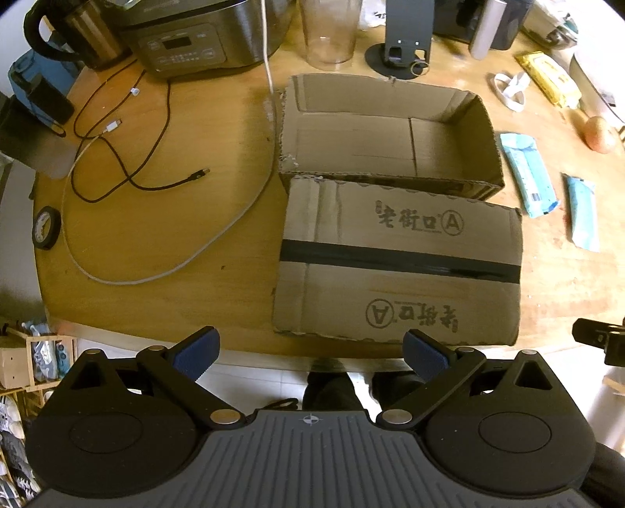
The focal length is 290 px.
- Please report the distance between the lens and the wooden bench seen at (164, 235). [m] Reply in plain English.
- About 0.325 m from the camera.
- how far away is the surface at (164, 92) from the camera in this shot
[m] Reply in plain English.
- Maybe 0.362 m.
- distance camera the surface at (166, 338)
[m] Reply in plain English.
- Roughly 0.307 m.
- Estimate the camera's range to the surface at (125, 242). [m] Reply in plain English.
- Somewhere near 0.326 m.
